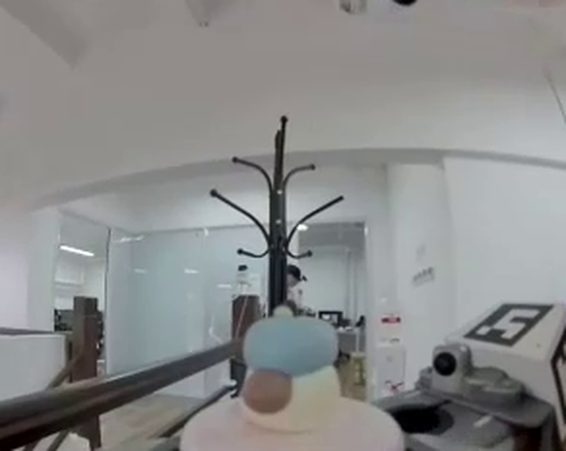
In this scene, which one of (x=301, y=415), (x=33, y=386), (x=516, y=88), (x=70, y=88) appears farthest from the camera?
(x=70, y=88)

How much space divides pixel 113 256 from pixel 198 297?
136.8cm

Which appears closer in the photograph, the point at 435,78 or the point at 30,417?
the point at 30,417

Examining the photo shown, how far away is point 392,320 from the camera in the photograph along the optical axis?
2.741m

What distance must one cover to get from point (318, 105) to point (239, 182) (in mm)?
2157

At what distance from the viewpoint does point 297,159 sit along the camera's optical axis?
194.1cm

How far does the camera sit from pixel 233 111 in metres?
2.060

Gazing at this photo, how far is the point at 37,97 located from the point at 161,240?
94.98 inches

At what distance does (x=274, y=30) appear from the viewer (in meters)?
2.243

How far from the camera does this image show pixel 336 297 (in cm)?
420.5

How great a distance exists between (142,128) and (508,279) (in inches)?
107.85

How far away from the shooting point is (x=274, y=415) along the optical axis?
0.081 metres

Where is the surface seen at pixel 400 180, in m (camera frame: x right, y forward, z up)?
(1.201, 2.977, 0.492)

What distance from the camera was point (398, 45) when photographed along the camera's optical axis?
202.6cm

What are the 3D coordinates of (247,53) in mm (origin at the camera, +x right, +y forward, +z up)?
(-269, 2214, 1351)

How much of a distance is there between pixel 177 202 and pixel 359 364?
398.7 centimetres

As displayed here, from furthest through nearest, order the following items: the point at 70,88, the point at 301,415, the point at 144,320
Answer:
the point at 144,320
the point at 70,88
the point at 301,415

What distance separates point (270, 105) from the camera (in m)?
2.019

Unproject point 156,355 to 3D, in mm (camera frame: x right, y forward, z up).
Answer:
(-1809, 3604, -1756)

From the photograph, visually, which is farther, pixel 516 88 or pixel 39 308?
pixel 39 308

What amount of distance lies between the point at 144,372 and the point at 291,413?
762mm

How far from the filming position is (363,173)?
12.524 ft
